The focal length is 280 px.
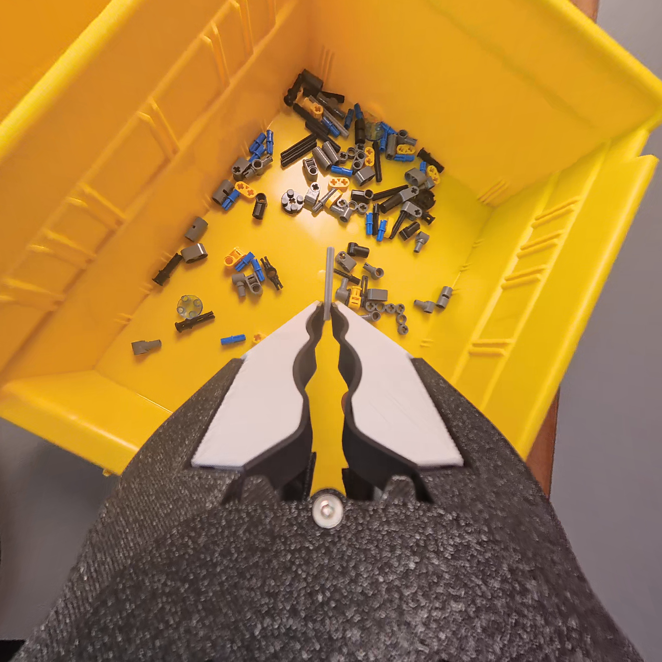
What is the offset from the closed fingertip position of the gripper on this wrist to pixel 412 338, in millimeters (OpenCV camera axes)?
(62, 20, 59)

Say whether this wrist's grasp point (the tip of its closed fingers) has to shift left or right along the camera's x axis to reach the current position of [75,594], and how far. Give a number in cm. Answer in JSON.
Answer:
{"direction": "left", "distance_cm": 4.1}

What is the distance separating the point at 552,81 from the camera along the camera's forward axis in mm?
149

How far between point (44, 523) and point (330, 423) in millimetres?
181

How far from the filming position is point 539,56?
144 mm

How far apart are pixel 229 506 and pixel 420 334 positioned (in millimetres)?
185

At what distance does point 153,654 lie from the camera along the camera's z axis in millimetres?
37

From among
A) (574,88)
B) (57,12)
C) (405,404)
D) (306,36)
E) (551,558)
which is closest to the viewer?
(551,558)

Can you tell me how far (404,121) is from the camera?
20.7 centimetres

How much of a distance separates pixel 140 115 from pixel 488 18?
0.176 m

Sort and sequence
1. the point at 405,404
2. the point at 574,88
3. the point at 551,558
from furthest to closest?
the point at 574,88 > the point at 405,404 > the point at 551,558

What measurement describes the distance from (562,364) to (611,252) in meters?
0.057

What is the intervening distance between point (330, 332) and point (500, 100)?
0.580 feet

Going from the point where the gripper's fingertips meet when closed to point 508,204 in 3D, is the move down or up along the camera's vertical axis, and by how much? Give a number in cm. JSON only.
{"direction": "up", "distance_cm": 8.3}

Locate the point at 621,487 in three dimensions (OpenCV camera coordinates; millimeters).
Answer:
(242, 130, 232)

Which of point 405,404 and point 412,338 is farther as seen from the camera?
point 412,338

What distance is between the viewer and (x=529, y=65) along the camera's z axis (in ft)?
0.487

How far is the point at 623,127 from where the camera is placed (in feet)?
0.484

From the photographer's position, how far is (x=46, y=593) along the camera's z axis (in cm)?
16.4

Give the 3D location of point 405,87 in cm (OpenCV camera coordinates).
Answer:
(5.0, -16.4, 18.7)

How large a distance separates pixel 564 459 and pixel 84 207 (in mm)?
345

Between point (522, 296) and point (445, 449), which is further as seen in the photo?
point (522, 296)

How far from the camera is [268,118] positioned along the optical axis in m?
0.198

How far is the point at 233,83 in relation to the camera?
0.499 ft

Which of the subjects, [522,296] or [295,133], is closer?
[522,296]

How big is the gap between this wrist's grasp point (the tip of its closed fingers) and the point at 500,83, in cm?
16.2

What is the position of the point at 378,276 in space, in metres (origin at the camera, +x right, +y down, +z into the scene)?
(0.034, -0.040, 0.201)
